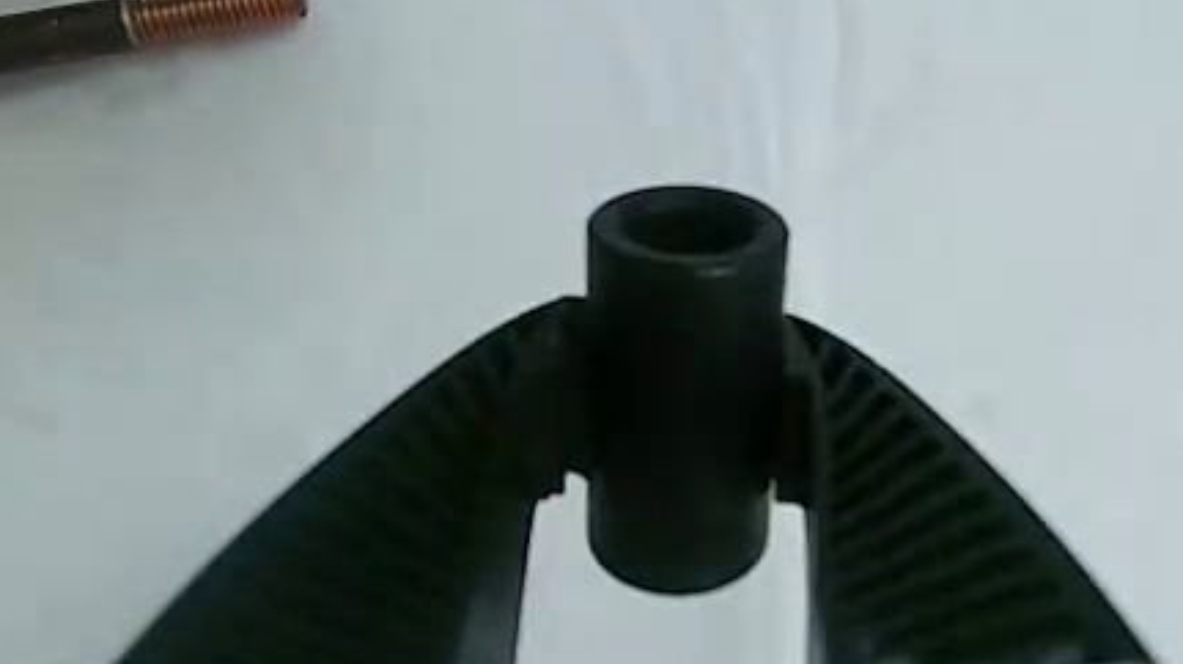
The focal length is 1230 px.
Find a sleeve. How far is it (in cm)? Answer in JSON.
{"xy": [687, 333], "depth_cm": 11.7}
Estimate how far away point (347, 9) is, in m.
0.225
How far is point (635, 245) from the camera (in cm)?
11.8
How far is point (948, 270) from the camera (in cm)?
23.7
